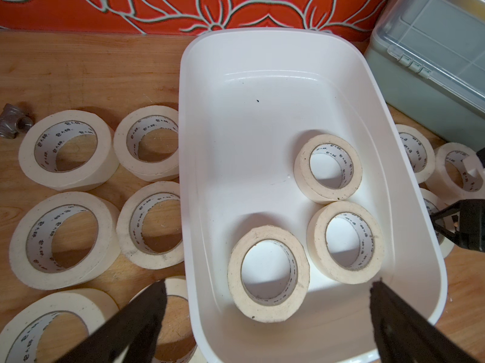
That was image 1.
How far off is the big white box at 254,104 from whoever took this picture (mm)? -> 402
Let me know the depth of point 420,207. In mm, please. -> 269
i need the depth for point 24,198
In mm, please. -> 340
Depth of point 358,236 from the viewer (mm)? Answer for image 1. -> 332
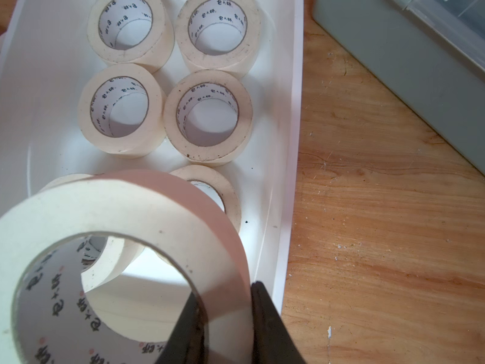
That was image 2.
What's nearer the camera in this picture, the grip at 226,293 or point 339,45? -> grip at 226,293
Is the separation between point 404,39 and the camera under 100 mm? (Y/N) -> N.
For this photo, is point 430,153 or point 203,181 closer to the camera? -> point 203,181
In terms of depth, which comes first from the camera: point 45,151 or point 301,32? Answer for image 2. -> point 301,32
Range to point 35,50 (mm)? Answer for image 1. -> 418
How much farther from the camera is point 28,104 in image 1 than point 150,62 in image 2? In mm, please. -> 102
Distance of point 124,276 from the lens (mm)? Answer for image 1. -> 312
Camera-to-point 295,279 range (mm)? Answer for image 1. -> 284
